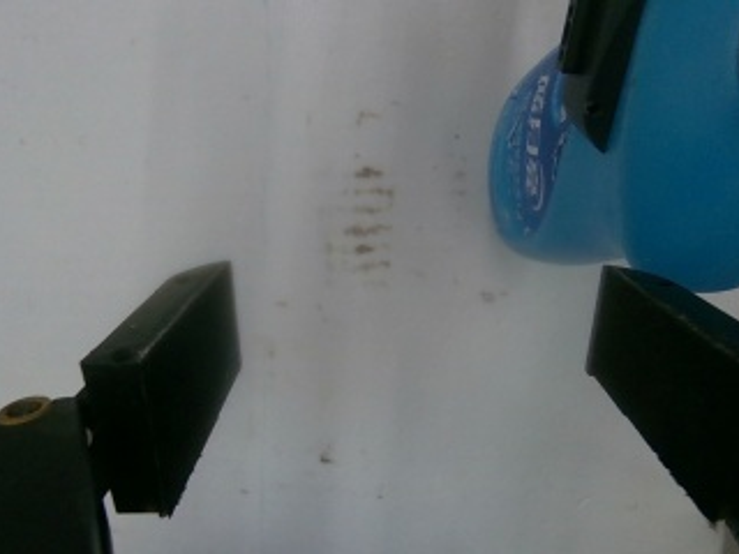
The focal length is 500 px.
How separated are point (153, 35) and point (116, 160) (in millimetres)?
77

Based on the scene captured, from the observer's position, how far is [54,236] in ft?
1.006

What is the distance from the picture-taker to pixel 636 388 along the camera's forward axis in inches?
3.50

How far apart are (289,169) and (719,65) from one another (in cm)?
23.4

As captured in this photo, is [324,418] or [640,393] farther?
[324,418]

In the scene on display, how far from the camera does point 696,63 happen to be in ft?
0.328

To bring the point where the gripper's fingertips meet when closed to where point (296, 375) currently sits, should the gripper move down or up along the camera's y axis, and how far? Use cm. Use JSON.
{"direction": "down", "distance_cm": 5.4}

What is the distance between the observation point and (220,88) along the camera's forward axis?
0.970 feet

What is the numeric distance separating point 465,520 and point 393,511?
0.151 feet

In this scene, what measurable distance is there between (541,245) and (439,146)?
0.415ft

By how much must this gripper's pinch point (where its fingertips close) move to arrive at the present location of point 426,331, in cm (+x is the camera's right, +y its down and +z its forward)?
(2.6, 2.6, 19.4)

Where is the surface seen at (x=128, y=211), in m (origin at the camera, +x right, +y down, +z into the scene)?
(-0.147, -0.040, 0.304)

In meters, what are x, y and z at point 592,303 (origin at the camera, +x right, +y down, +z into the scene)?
(0.135, 0.016, 0.303)

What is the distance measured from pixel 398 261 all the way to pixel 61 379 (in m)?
0.227

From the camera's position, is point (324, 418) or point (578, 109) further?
point (324, 418)

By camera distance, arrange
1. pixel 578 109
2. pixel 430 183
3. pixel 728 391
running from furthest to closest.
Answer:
pixel 430 183, pixel 578 109, pixel 728 391

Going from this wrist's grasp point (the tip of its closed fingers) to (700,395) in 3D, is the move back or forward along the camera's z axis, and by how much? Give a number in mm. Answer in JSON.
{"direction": "back", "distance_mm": 40}

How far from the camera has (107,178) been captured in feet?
0.992

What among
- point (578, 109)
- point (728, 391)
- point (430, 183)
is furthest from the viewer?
point (430, 183)

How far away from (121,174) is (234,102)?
82mm

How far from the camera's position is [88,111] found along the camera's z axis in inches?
11.76

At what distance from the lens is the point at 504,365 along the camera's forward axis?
0.308 metres

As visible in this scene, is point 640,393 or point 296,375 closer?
point 640,393

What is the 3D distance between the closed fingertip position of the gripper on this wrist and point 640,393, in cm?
4.8

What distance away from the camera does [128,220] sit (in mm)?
305

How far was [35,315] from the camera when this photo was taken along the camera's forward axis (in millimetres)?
312

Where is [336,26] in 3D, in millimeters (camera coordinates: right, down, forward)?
(-19, -146, 290)
